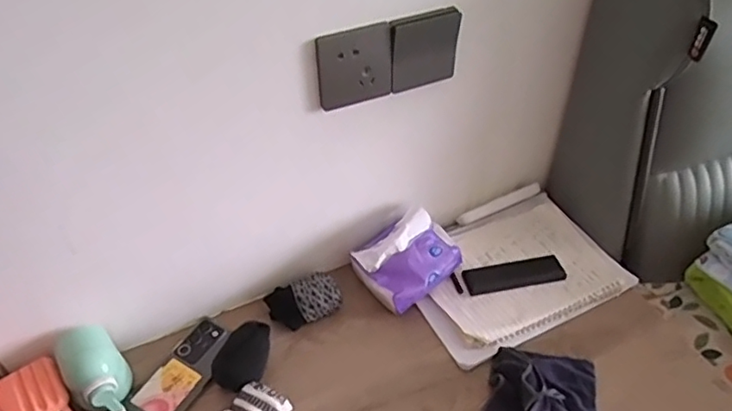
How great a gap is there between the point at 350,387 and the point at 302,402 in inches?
2.43

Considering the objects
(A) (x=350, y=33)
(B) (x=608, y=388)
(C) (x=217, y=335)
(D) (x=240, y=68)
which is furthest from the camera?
(D) (x=240, y=68)

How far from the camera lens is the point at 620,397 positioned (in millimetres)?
666

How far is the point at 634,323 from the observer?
2.415 ft

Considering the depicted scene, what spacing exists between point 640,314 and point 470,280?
221 millimetres

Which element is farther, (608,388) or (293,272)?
(293,272)

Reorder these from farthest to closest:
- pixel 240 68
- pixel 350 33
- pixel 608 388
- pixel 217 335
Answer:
pixel 240 68 → pixel 217 335 → pixel 608 388 → pixel 350 33

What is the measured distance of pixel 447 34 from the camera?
64.4cm

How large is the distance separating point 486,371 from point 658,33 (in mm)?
438

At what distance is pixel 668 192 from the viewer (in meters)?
0.772

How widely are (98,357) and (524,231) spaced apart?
58.5 cm

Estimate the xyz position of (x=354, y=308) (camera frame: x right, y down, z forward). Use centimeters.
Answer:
(-1.6, 14.1, 78.5)

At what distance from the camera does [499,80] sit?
0.860m

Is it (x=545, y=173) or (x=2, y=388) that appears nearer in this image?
(x=2, y=388)

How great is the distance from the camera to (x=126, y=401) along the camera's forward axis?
0.670m

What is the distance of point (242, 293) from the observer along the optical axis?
78.8 centimetres

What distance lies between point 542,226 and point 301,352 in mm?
391

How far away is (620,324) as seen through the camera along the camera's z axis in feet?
2.415

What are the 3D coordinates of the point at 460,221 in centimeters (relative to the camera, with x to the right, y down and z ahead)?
(14.1, 2.4, 85.9)

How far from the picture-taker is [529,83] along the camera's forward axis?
836mm

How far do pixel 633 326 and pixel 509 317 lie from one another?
0.156 metres

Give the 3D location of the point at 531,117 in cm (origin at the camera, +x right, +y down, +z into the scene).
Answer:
(24.9, -13.2, 86.7)
